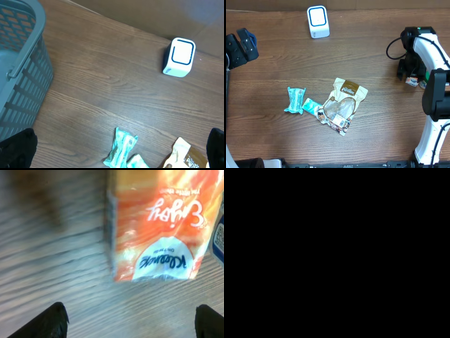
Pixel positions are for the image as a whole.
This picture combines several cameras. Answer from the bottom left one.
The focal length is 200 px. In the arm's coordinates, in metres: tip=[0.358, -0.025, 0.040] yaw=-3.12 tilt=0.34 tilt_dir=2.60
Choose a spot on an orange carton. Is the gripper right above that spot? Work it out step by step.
Orange carton: at (163, 211)
Where the gripper would land: (125, 283)
Offset right in the picture ≈ 0.018 m
Offset up in the picture ≈ 0.044 m
Picture right, in the arm's axes = (cos(yaw), sin(yaw)) = (cos(-3.12), sin(-3.12)) = (-1.000, -0.022)
Picture up, in the arm's axes = (-sin(yaw), cos(yaw)) = (0.022, -1.000)
Move = offset right * picture right + offset up * picture up = 0.018 * (-1.000, -0.022) + 0.044 * (0.022, -1.000) = (-0.017, -0.044) m
Target = tip + move = (0.358, -0.025) + (-0.017, -0.044) = (0.341, -0.069) m
Distance to move = sqrt((-0.017)^2 + (-0.044)^2) = 0.047 m
Lined up (within 0.02 m)? 0.047 >= 0.02, so no
